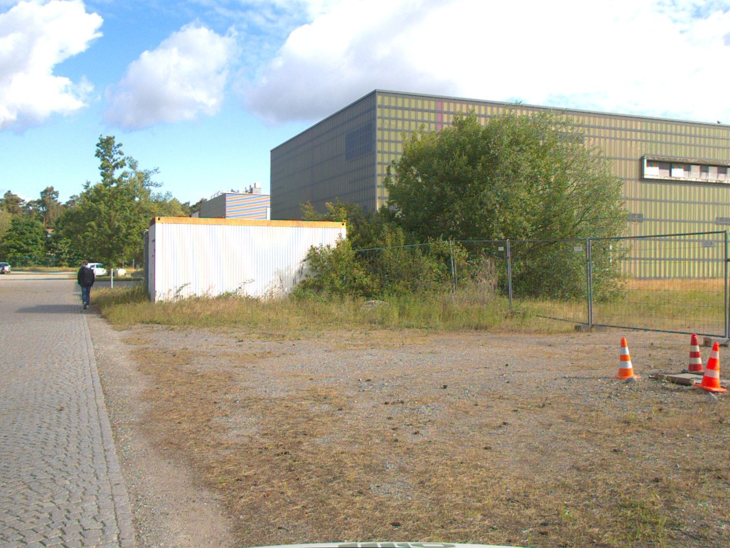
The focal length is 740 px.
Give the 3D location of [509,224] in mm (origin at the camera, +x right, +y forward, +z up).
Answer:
(5551, 28336, 1794)

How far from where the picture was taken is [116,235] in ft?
237

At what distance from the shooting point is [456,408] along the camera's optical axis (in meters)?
7.83

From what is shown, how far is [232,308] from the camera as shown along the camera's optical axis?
1968 centimetres

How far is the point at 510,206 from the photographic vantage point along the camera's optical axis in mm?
24463

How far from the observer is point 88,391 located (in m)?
8.71

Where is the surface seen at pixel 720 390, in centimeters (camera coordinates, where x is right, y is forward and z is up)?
(394, 820, -123)

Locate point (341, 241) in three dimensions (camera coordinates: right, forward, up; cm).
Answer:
(-74, 2345, 99)

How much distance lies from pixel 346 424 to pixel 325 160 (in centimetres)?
4151

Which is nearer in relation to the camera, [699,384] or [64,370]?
[699,384]

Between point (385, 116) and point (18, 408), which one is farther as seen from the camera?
point (385, 116)

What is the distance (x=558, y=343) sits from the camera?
1370cm

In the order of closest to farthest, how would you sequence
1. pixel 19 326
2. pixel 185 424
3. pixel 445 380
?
pixel 185 424
pixel 445 380
pixel 19 326

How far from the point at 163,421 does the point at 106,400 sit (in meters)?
1.40

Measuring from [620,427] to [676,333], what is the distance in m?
9.51

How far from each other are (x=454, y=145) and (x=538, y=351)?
14669 mm

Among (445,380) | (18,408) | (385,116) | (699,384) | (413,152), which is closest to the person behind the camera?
(18,408)

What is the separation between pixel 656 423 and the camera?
22.7 ft

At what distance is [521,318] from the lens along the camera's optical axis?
54.5ft

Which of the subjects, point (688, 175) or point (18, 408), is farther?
point (688, 175)

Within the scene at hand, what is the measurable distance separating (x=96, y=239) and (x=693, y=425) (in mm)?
71057

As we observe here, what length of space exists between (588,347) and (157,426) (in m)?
8.34

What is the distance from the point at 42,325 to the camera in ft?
59.4
